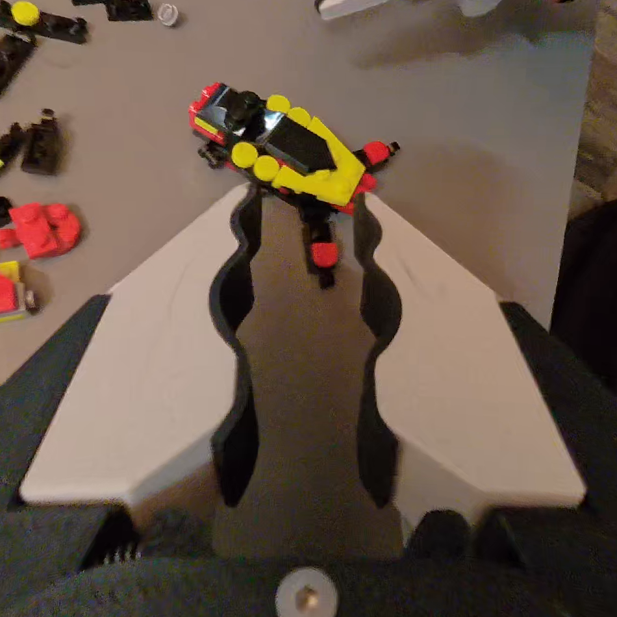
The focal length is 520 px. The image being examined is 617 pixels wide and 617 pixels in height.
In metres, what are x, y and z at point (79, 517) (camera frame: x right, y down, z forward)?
(-0.027, 0.024, 0.065)

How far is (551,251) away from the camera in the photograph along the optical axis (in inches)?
8.38

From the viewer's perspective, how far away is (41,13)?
0.557 ft

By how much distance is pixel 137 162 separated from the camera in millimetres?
170

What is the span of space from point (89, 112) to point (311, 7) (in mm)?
108

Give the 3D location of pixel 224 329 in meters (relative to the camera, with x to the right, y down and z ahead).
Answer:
(-0.014, 0.003, 0.090)

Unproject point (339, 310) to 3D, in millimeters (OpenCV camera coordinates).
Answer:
(10, -1, 177)

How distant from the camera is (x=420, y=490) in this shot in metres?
0.07

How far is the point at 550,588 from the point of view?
5.5 cm

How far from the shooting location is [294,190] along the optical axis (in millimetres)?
164

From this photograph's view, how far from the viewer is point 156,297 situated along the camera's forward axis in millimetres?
95

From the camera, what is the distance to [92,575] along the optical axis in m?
0.06

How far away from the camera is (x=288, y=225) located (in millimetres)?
180
